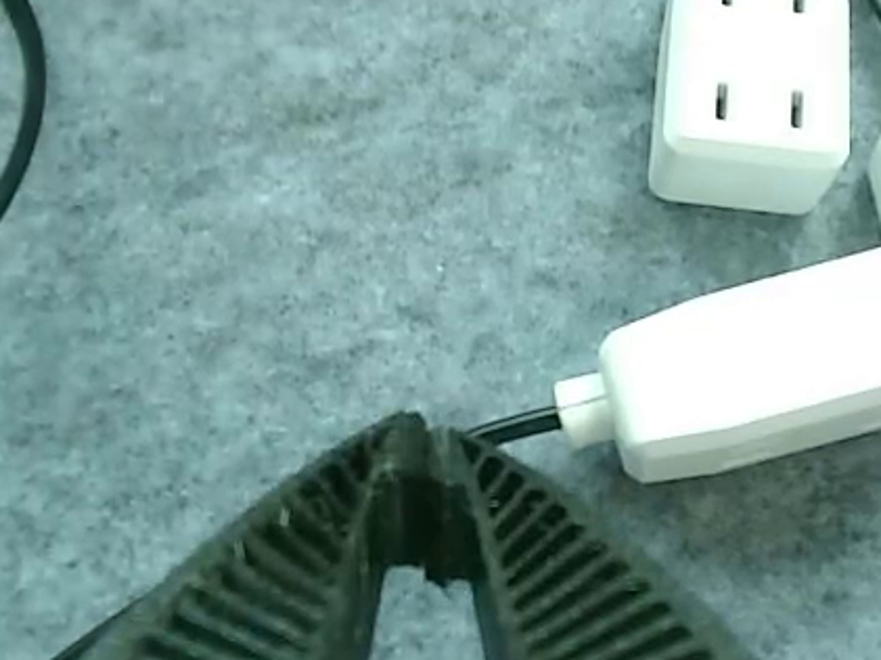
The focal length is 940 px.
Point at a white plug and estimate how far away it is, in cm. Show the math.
Location: (754, 53)
Edges: (659, 49), (847, 66)
Size in the image = √((847 − 659)² + (66 − 49)²) = 189 px
Physical size ≈ 3.0 cm
Distance from the camera = focal length × physical size ÷ size in the image = 940 × 3.0 ÷ 189 = 14.9 cm
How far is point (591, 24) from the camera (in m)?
0.18
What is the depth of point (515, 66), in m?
0.18
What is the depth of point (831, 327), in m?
0.13
